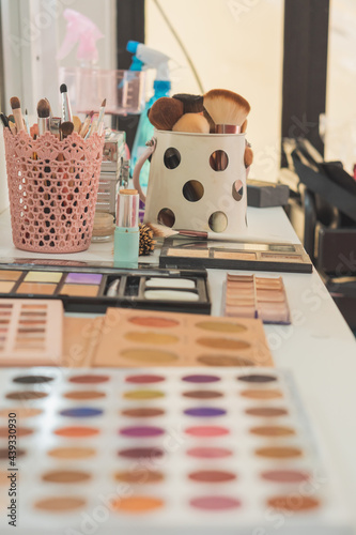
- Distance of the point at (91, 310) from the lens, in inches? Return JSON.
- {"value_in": 41.2}
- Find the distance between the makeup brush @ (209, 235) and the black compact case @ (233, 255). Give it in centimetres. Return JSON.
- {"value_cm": 6.6}
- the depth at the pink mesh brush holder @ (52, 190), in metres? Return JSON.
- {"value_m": 1.214}
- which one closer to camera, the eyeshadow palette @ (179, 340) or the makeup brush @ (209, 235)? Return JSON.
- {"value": "eyeshadow palette"}
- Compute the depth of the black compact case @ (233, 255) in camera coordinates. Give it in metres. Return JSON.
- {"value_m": 1.221}
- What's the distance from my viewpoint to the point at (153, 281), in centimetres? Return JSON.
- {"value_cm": 110.9}
